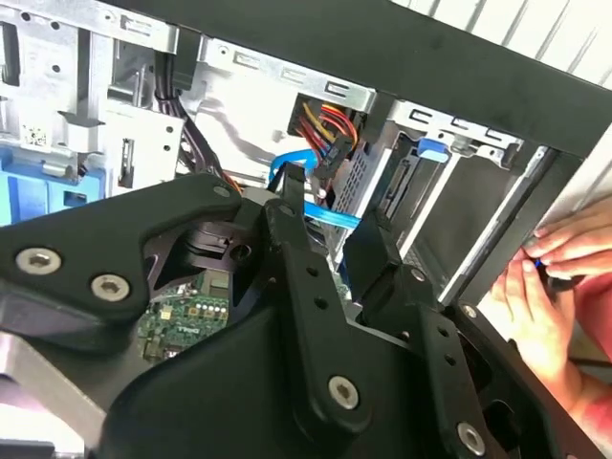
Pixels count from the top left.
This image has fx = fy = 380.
Let me know the depth of pixel (189, 96). Answer in cm. Roughly is fine. Answer: ~28 centimetres.
How far off is pixel (583, 344) from pixel (540, 323)? Answer in cm. Roughly is fine. Answer: ~40 centimetres.
Estimate how far pixel (369, 98) lies from pixel (323, 27) in the physical scene. Answer in cm. Roughly is fine. Answer: ~4 centimetres.
Is pixel (454, 315) in front of pixel (540, 323), as seen from the camera? True or false? Answer: True.
